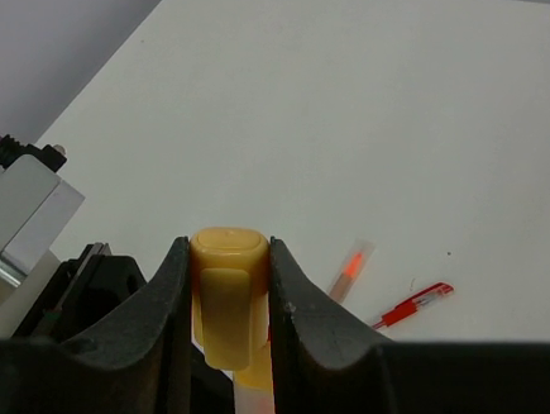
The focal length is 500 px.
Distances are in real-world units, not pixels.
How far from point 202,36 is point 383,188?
365 millimetres

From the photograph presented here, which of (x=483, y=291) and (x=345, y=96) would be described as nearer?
(x=483, y=291)

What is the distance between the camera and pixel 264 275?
0.138 meters

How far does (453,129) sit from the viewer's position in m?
0.530

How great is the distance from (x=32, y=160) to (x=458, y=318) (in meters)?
0.380

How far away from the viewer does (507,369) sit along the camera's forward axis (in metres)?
0.035

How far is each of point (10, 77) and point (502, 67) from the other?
627 mm

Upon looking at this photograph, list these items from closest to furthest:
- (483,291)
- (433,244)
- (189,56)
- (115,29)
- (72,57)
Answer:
(483,291) < (433,244) < (189,56) < (72,57) < (115,29)

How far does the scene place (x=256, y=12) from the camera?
0.703 m

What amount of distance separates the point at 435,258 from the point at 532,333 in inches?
3.72

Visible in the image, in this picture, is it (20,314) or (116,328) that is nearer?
(116,328)

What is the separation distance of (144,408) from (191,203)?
19.29 inches

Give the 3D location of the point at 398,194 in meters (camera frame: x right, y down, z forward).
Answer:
(0.122, -0.013, 0.503)

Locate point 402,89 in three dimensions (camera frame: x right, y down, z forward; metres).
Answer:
(0.146, -0.135, 0.573)

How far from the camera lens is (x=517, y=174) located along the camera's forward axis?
0.489 metres

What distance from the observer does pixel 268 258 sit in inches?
5.42

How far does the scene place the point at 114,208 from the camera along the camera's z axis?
56.6cm

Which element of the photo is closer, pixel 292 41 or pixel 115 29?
pixel 292 41

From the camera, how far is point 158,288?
105 millimetres

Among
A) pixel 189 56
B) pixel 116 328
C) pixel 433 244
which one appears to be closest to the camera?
pixel 116 328

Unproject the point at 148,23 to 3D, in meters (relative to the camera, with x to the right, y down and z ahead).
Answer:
(-0.197, -0.286, 0.744)

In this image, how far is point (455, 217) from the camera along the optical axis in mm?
478

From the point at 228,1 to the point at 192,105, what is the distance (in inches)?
8.25
